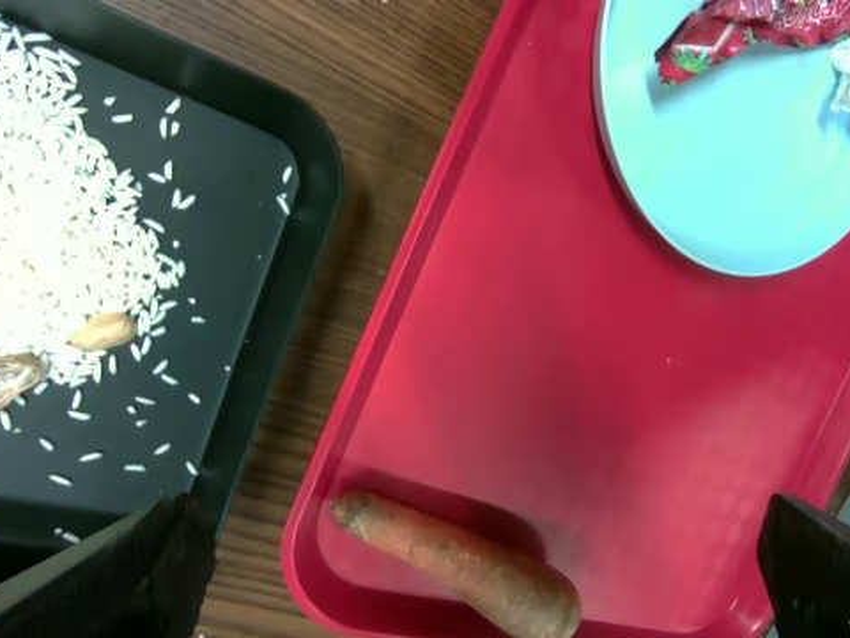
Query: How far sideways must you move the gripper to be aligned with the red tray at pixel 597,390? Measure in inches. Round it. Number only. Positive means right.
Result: 2
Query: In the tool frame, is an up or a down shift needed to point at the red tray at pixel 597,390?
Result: down
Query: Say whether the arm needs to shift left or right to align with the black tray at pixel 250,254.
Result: left
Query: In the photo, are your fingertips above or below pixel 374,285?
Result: below
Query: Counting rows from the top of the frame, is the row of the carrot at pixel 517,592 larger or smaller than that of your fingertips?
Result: larger
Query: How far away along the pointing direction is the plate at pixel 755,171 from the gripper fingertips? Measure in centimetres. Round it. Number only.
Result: 21
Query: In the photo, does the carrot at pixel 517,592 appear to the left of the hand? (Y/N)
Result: N
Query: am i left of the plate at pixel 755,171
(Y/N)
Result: Y
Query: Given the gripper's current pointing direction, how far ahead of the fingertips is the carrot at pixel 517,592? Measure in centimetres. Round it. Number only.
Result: 10
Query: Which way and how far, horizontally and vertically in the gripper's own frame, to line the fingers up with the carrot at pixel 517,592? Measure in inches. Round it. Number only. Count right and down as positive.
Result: [1, 6]
